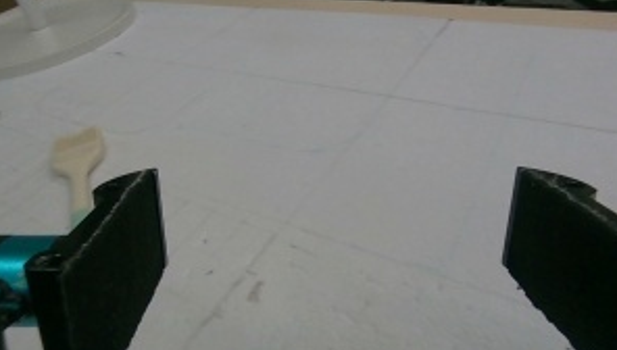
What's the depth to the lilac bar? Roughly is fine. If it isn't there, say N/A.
N/A
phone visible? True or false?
false
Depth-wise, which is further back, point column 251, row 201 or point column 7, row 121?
point column 7, row 121
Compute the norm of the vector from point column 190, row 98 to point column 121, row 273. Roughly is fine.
267 mm
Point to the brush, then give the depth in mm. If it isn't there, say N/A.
column 76, row 165, 277 mm
